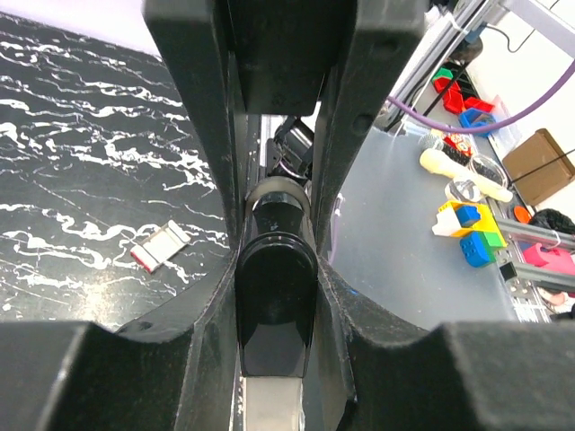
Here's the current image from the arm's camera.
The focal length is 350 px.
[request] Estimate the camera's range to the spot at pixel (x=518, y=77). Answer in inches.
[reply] Around 97.7 in.
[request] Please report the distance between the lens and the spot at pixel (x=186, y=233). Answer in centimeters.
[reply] The depth is 49.9 cm.
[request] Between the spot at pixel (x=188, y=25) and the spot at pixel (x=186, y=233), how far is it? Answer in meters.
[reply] Best guess: 0.416 m.
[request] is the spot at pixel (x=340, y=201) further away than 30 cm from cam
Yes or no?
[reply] yes
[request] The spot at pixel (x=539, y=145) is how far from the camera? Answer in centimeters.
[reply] Approximately 217.5 cm.
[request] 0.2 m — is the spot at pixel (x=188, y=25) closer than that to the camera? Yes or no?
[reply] yes
